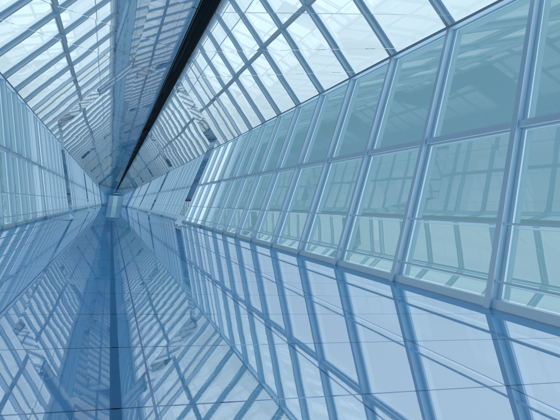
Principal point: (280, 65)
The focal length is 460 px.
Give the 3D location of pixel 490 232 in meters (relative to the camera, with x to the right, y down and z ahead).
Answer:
(19.70, 15.59, 43.38)

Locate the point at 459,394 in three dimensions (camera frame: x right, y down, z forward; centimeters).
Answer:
(98, 180, 253)

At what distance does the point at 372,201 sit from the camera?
36023 millimetres

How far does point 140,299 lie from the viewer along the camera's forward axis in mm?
4446

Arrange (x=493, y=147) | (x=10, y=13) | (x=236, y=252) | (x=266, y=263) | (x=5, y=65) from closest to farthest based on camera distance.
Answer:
(x=266, y=263) → (x=10, y=13) → (x=236, y=252) → (x=5, y=65) → (x=493, y=147)

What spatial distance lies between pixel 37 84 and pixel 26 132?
5.03m

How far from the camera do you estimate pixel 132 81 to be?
11.3 metres

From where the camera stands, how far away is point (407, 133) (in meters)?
41.7

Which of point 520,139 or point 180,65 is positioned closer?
point 520,139

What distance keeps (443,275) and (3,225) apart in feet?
122

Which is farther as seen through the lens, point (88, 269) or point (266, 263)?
point (266, 263)

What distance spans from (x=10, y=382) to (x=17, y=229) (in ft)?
40.2

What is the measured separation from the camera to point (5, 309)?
3.73 meters

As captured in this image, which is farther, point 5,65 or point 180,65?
point 5,65

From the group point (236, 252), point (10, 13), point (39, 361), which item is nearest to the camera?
point (39, 361)

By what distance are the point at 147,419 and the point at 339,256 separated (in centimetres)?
754

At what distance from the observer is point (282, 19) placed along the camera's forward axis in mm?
7269

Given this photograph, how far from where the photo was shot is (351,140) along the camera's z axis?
37.1m

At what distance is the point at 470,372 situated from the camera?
293 centimetres

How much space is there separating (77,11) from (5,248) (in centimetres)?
425

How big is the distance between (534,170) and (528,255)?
8.31 m

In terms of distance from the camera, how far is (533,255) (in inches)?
1751

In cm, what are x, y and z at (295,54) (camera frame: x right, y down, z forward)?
(32, -23, 944)
